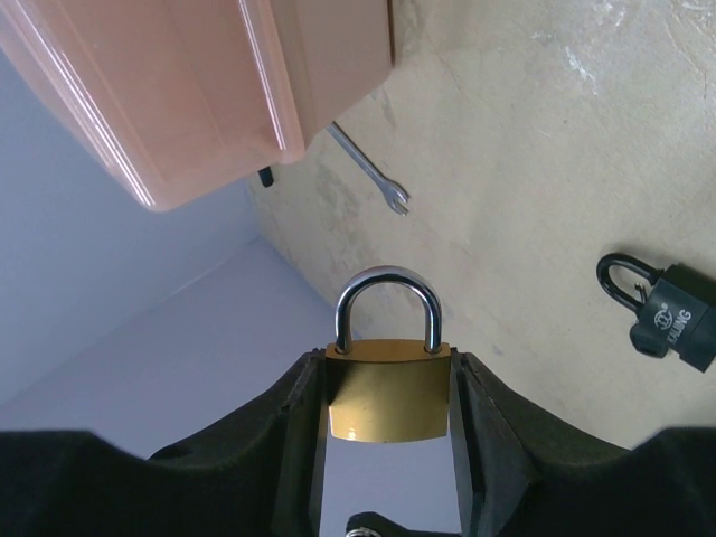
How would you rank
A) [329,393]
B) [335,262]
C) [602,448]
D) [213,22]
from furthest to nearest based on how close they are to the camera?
[335,262] → [213,22] → [329,393] → [602,448]

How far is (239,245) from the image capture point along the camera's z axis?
101.0cm

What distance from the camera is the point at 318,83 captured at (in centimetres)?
31.8

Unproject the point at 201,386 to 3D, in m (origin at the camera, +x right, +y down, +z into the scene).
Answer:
(-0.274, 0.209, 0.880)

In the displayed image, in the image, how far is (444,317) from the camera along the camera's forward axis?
0.574 metres

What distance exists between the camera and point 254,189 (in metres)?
0.858

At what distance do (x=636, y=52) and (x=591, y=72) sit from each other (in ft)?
0.088

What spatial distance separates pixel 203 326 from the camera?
3.078 feet

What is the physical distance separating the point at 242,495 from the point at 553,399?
1.598 ft

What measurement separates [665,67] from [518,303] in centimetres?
25.1

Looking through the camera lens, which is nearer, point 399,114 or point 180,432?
point 399,114

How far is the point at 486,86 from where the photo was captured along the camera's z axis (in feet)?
1.043

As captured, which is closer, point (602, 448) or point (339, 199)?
point (602, 448)

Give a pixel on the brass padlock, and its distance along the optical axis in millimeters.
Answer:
[387, 394], 140 millimeters

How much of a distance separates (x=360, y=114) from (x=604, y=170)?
242mm

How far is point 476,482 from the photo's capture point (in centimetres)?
11.1

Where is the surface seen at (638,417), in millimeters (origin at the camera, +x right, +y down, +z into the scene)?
(242, 129, 397)

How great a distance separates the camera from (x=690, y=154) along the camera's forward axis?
236 millimetres
